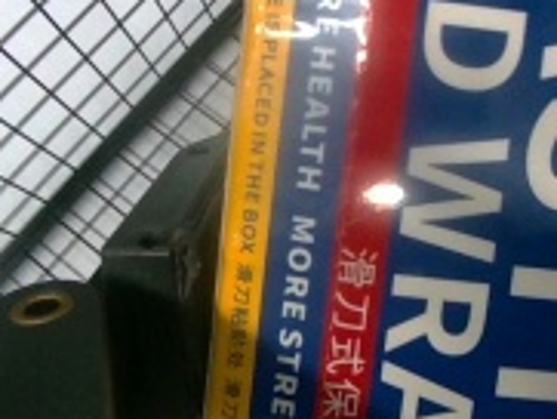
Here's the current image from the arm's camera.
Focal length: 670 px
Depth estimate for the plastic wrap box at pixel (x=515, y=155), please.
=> The plastic wrap box at pixel (x=515, y=155) sits about 54 mm away.
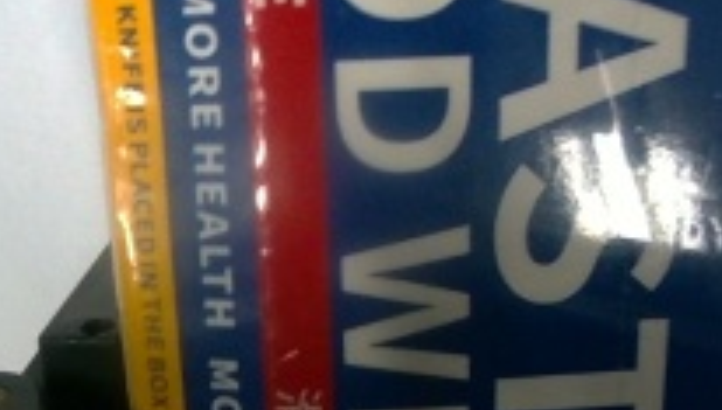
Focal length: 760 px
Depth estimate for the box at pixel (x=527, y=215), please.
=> The box at pixel (x=527, y=215) sits about 55 mm away.
